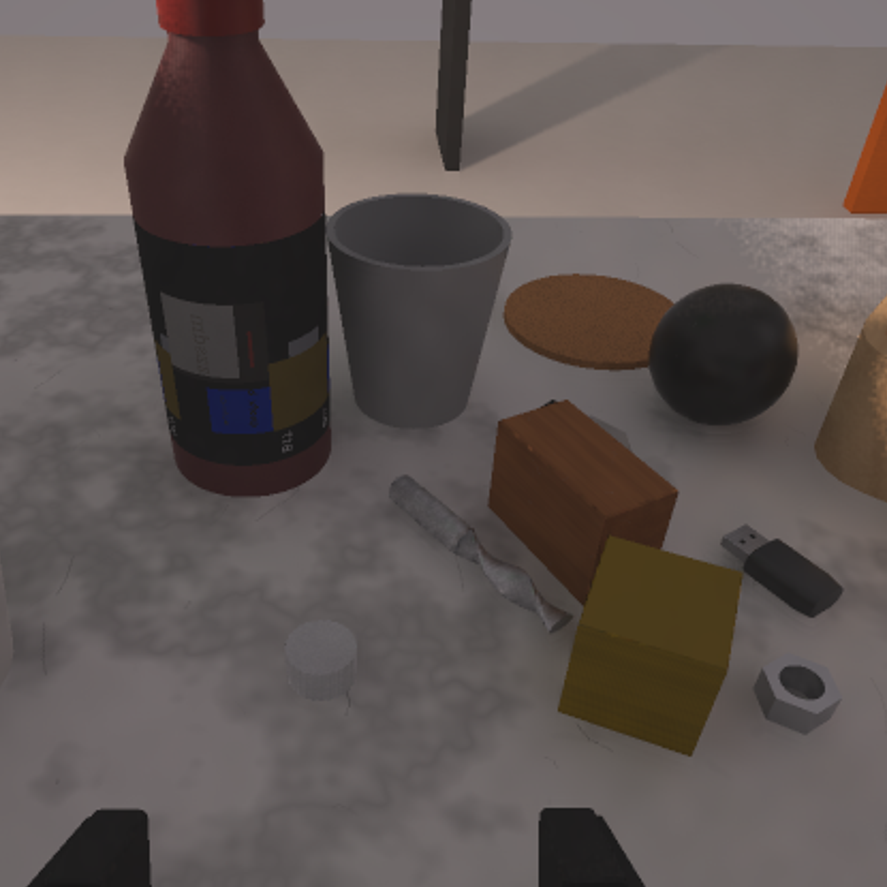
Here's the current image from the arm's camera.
Am I, at my fingertips, closer than 200 mm to the block seen at [652, 644]? (Y/N)
Y

Tell me whether the ball sits left of the fingers. (Y/N)
N

How much up-down offset separates the ball from the TCP's approach line in the tool frame, in mm?
You need 90 mm up.

If I want the jaws centered on the cup seen at [415, 310] vertically in the wrist view, how far up or down do I go, in mm?
Target offset 105 mm up.

gripper to the nut: go left or go right?
Confirmed: right.

From the fingertips, how far forward (along the gripper axis) is the nut, in mm?
Approx. 121 mm.

Which vertical way does the arm shift, in its camera's picture, to aim straight at the bottle?
Move the hand up.

